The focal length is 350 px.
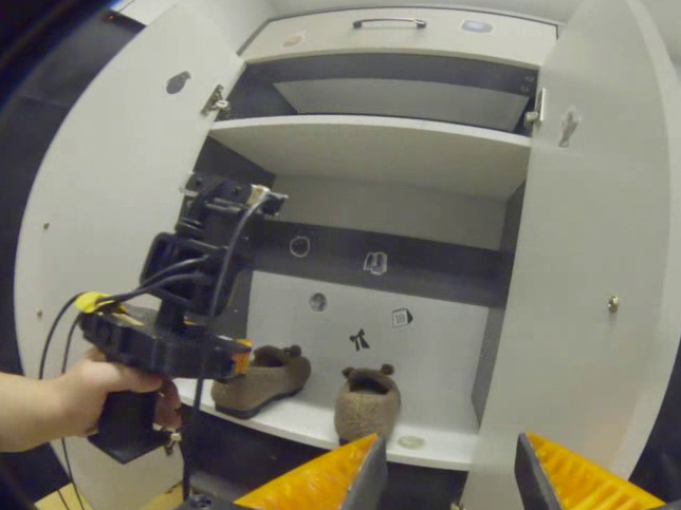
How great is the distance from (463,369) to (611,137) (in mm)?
563

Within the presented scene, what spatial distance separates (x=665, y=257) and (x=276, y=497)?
17.4 cm

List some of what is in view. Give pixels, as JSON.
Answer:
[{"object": "handle", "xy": [388, 23]}]

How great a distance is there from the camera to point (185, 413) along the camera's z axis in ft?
1.591

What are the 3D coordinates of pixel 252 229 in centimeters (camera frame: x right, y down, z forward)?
(-20.6, -7.0, 76.0)

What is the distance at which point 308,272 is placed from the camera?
70.9 cm

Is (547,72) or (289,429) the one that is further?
(289,429)

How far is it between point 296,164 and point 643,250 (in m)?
0.616

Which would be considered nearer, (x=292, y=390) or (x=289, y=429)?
(x=289, y=429)

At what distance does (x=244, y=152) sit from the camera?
0.591 meters

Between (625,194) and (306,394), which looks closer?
(625,194)

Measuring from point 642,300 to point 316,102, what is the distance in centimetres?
70.1

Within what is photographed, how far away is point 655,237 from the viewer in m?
0.091

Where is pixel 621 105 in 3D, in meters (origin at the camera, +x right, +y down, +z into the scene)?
(0.145, -0.111, 0.127)

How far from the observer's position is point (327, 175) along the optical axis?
701 millimetres

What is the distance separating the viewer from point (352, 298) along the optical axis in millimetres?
672

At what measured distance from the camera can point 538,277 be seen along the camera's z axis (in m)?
0.236

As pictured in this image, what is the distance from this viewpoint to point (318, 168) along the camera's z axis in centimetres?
65.1
